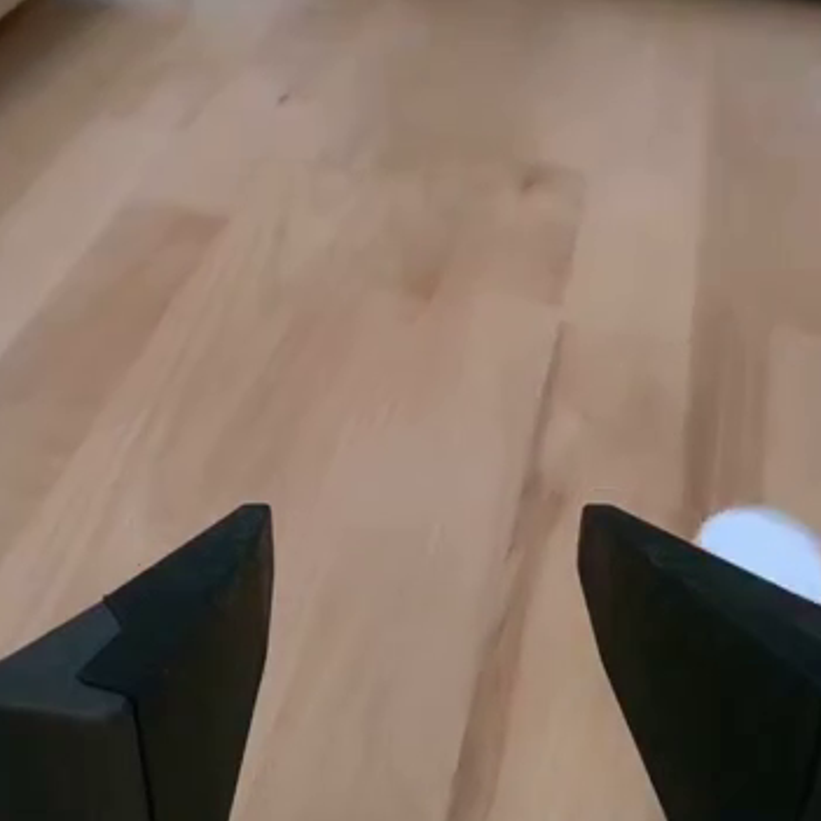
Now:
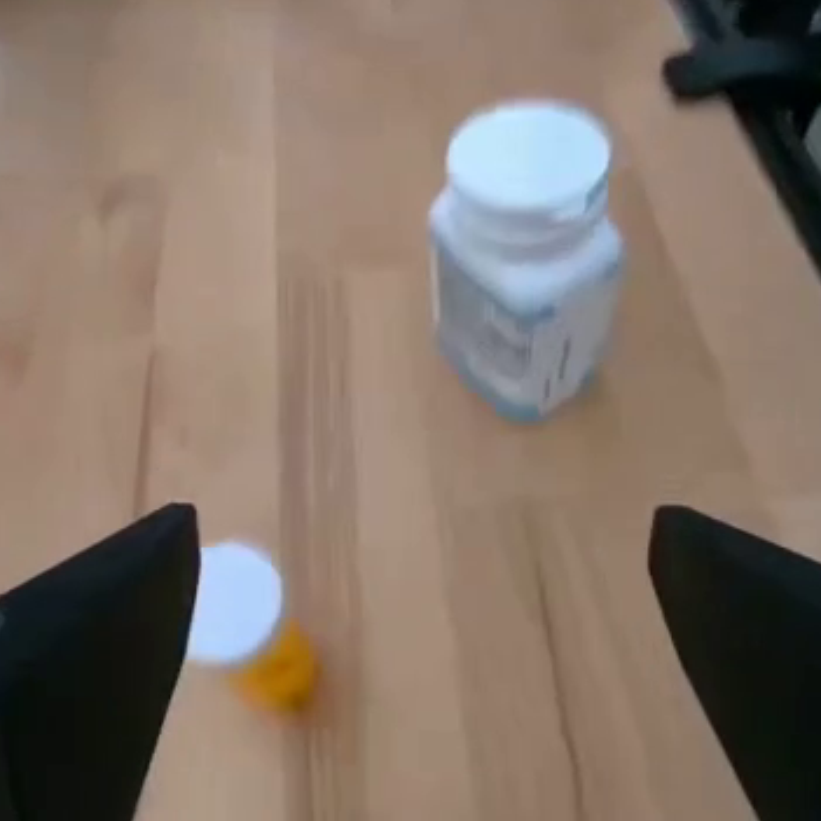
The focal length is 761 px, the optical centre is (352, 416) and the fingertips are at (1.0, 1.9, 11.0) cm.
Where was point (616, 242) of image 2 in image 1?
out of view
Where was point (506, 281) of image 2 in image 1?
out of view
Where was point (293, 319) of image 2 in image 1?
[709, 347]
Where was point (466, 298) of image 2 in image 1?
out of view
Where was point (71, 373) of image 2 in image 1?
[476, 317]
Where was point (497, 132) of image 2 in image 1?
out of view
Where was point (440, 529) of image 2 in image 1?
out of view
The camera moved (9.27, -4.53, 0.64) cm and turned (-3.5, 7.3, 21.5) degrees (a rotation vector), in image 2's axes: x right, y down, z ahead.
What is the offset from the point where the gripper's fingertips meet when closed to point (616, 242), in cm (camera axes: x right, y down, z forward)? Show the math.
In image 1: out of view, so can't triangulate
Depth by eye ~ 19.2 cm
Right of the camera = (x - centre x) * depth / focal length = (616 - 352) * 19.2 / 761 = 6.7 cm
Down from the camera = (y - centre y) * depth / focal length = (242 - 416) * 19.2 / 761 = -4.4 cm
Offset = (right, down, depth) - fingertips = (6.7, -4.4, 19.2) - (1.0, 1.9, 11.0) = (5.7, -6.3, 8.2) cm
Between the fingers? no
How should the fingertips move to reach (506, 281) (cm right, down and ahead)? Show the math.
In image 1: out of view, so can't triangulate
Depth by eye ~ 19.0 cm
Right of the camera = (x - centre x) * depth / focal length = (506 - 352) * 19.0 / 761 = 3.8 cm
Down from the camera = (y - centre y) * depth / focal length = (281 - 416) * 19.0 / 761 = -3.4 cm
Offset = (right, down, depth) - fingertips = (3.8, -3.4, 19.0) - (1.0, 1.9, 11.0) = (2.8, -5.3, 8.0) cm
Between the fingers? no
